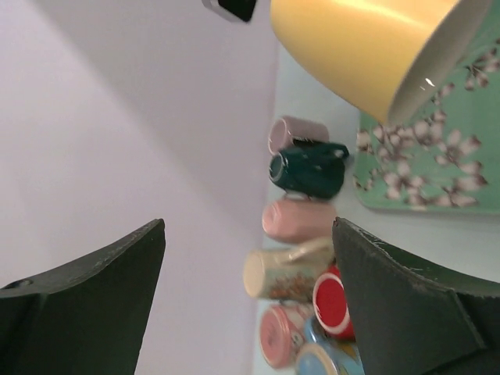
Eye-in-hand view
**Question:** Advising a photographer using on-camera flash on two matching objects: which risks being underexposed, the red mug @ (329, 297) or the yellow ceramic mug @ (384, 54)?
**Answer:** the red mug

**Question:** If the photo were a map with north at the top, would the yellow ceramic mug @ (384, 54) be south of the red mug @ (329, 297)?
**Answer:** no

**Question:** If you cut the photo in half but wanted to keep the red mug @ (329, 297), which half would you throw away, right or left?
**Answer:** left

**Question:** In a list sorted by increasing x-coordinate, would an object exactly at the image centre come after or before the red mug @ (329, 297)?
**Answer:** before

**Question:** Trimming one side off the image so that the yellow ceramic mug @ (384, 54) stays in, which side goes, the left or right?
**Answer:** left

